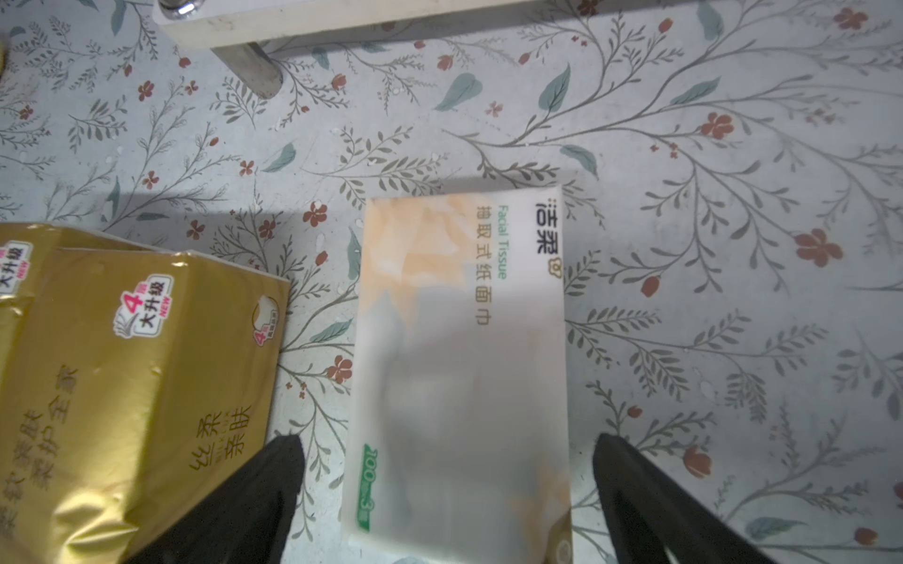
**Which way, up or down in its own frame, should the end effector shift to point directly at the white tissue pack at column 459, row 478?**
Down

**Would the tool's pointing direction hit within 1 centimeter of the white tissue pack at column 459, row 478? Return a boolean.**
False

